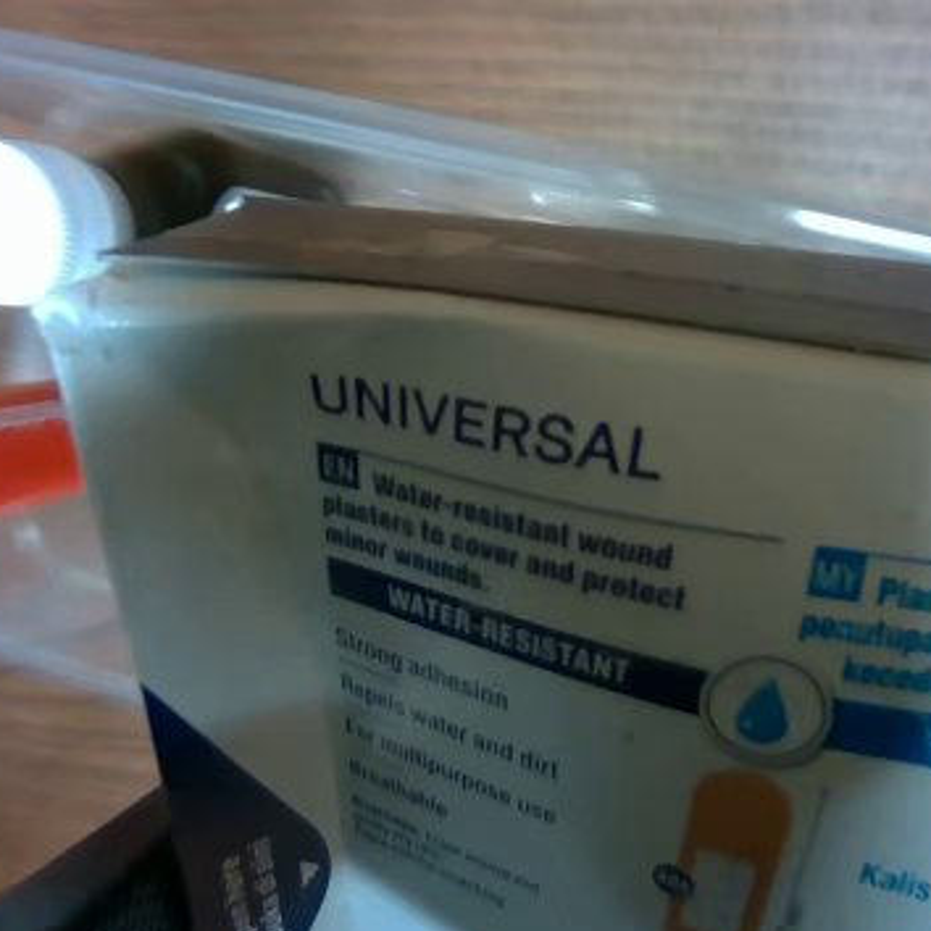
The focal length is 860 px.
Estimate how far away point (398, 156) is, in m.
0.250
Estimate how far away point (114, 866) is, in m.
0.064
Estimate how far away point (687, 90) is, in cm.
23.3
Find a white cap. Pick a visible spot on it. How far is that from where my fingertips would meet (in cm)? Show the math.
Where the fingertips would meet: pixel (540, 783), depth ≈ 9.5 cm
White cap: pixel (14, 214), depth ≈ 14.8 cm
Forward = object depth − fingertip depth = 14.8 − 9.5 = 5.3 cm
Right of the fingertips ≈ -9.2 cm
Down from the fingertips ≈ -8.0 cm
Total distance = √(forward² + right² + down²) = √(5.3² + (-9.2)² + (-8.0)²) = 13.3 cm
